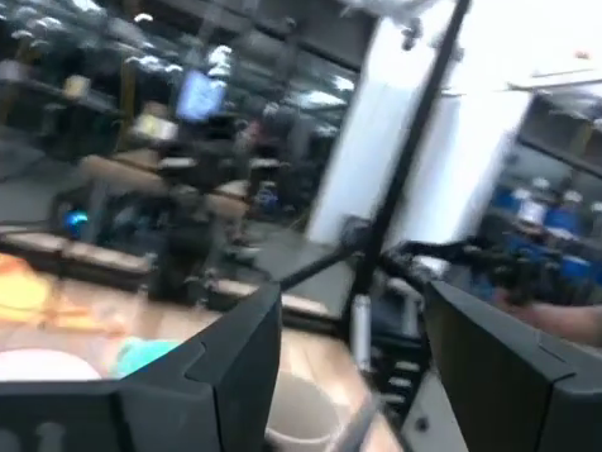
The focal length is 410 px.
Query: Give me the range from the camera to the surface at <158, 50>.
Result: About 382.9 cm
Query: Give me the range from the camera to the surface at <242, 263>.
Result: About 399.7 cm
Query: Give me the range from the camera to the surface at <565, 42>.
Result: About 350.9 cm
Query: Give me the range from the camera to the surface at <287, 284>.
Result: About 83.9 cm
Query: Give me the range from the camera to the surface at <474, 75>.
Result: About 438.5 cm
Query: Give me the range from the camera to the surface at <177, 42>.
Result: About 390.7 cm
